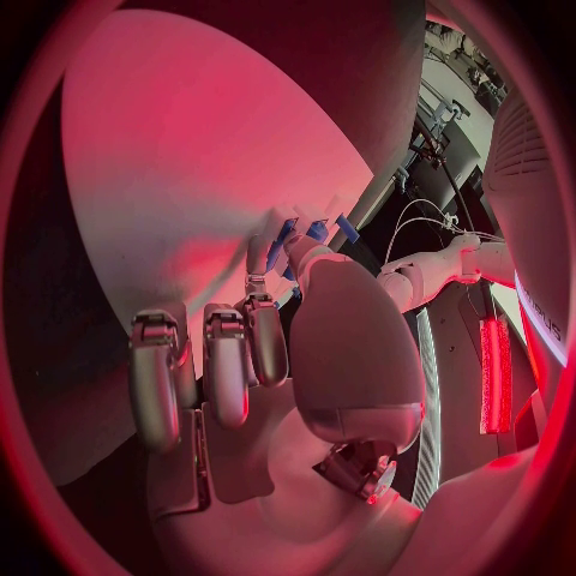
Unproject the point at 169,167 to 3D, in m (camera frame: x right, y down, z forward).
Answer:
(-0.043, -0.036, 0.045)

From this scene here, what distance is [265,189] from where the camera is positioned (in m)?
0.095

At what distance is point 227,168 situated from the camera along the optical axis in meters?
0.066

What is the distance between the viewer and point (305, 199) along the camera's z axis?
0.140 metres

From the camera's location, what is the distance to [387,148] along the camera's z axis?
0.738 feet

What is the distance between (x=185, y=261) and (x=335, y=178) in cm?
15.6

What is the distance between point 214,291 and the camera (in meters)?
0.128

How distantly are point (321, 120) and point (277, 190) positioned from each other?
0.049 metres

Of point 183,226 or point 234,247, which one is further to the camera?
point 234,247

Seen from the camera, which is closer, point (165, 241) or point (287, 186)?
point (165, 241)

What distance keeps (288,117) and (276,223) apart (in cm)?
6.1

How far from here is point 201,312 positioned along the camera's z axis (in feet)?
0.436

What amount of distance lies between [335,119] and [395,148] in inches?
12.65

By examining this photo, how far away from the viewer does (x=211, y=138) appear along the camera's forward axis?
0.050 meters

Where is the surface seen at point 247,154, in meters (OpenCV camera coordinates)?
(-0.018, -0.053, 0.068)

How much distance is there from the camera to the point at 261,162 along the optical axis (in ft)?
0.254

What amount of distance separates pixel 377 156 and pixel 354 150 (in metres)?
0.130

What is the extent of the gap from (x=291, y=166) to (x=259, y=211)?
0.108ft

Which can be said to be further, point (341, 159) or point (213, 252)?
point (341, 159)

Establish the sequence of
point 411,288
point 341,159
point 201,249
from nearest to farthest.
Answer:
point 201,249, point 341,159, point 411,288

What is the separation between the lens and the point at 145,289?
6.9cm

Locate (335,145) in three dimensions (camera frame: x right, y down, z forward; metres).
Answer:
(0.044, -0.096, 0.113)

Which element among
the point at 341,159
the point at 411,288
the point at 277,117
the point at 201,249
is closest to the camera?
the point at 277,117
